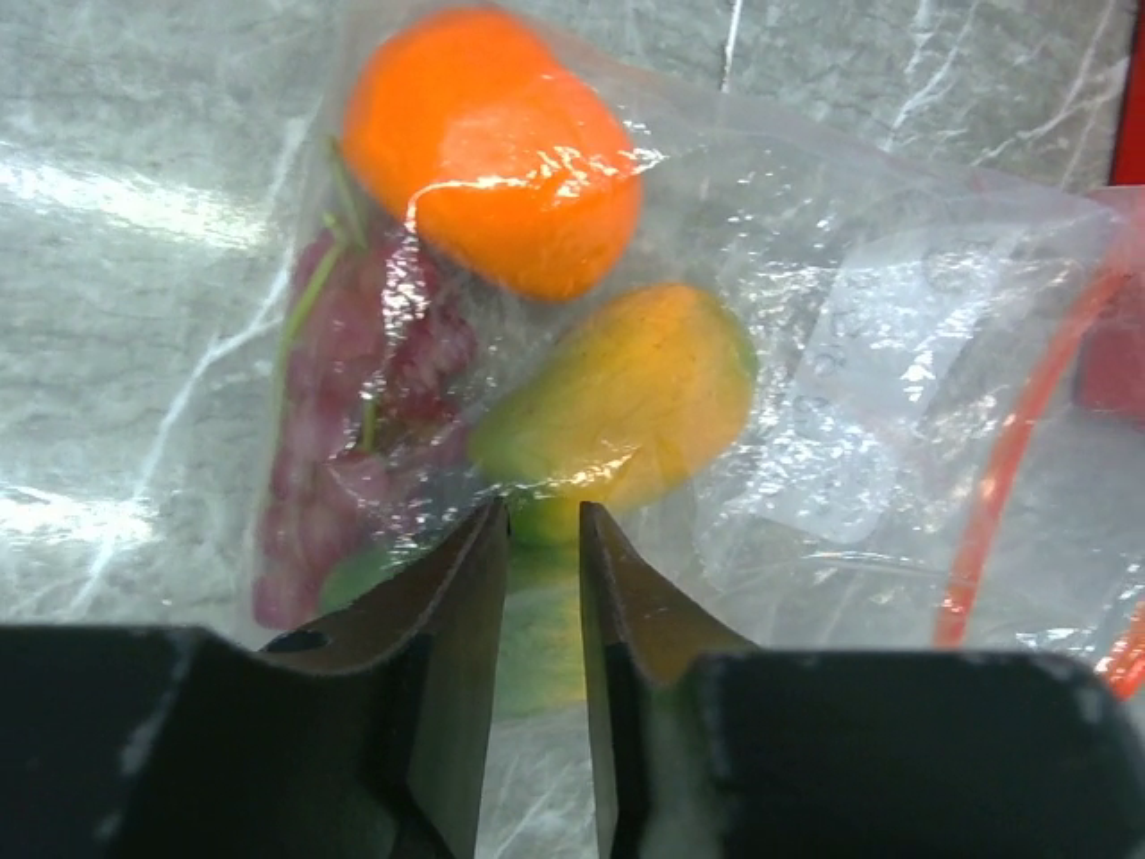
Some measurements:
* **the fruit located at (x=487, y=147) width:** 8.0 cm
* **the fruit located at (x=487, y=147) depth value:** 16.6 cm
